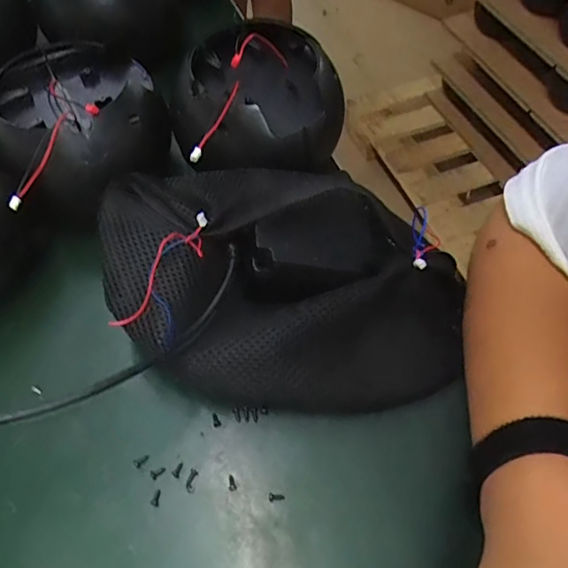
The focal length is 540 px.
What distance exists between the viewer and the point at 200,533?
30.4 cm

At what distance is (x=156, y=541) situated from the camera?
303 millimetres

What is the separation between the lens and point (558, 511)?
0.734 feet

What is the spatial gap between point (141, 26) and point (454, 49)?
77.5 centimetres

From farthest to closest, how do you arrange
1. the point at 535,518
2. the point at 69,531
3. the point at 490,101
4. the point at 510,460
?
the point at 490,101, the point at 69,531, the point at 510,460, the point at 535,518

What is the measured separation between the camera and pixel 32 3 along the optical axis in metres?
0.49

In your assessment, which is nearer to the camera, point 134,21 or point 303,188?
point 303,188

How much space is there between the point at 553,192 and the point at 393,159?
3.135 ft

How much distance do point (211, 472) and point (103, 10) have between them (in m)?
0.40

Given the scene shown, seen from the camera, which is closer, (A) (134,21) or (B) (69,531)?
(B) (69,531)

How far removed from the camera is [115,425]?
13.23 inches

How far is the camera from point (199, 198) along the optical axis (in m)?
0.36

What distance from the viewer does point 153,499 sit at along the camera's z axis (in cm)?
31.4

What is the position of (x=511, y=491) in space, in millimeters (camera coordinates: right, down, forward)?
(102, 93, 240)

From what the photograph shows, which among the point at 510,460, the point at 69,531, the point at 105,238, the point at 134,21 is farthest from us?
the point at 134,21

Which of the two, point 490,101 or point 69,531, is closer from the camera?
point 69,531

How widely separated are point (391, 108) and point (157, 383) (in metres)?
1.13

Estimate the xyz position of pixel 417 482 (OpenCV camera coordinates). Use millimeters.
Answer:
(79, 118, 317)

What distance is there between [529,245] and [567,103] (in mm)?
665

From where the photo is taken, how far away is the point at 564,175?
0.988 feet

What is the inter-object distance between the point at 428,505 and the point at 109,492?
0.19 metres

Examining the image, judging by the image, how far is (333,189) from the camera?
319 mm

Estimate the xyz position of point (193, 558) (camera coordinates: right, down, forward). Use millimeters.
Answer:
(-50, 153, 298)
